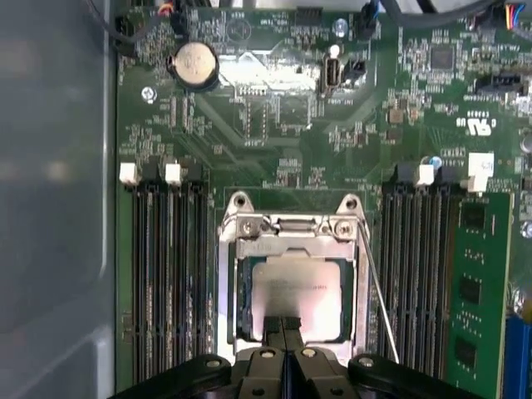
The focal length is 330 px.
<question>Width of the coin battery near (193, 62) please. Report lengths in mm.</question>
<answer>25 millimetres.</answer>
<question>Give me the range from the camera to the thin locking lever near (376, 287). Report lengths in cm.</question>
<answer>16.6 centimetres.</answer>
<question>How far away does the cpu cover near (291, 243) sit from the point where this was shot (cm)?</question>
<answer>16.0 centimetres.</answer>
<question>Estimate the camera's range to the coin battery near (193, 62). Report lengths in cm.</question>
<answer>15.8 centimetres.</answer>
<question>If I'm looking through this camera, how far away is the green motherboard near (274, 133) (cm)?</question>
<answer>16.5 centimetres.</answer>
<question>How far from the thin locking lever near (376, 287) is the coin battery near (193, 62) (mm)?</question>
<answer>143 millimetres.</answer>
